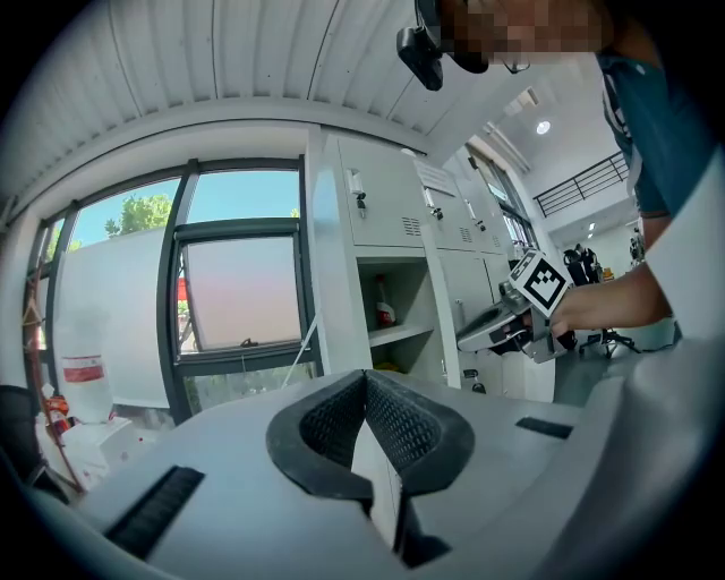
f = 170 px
Measured from the camera, the spot at pixel (489, 239) sits behind the spot at pixel (409, 159) by 4.6 inches.
The camera sees the spot at pixel (457, 257) at a depth of 22.9 inches.
For the spot at pixel (440, 205) versus the spot at pixel (417, 142), closer to the camera is the spot at pixel (440, 205).
The camera is separated from the bottle seen at (384, 305) by 29.6 inches.
Between the spot at pixel (272, 197) and the spot at pixel (321, 347), the one closer to the camera is the spot at pixel (321, 347).
From the bottle seen at (384, 305) to the spot at pixel (489, 239) it is 25.0 inches.
A string stretched from the spot at pixel (272, 197) to the spot at pixel (440, 205) would measure 47.7 inches.
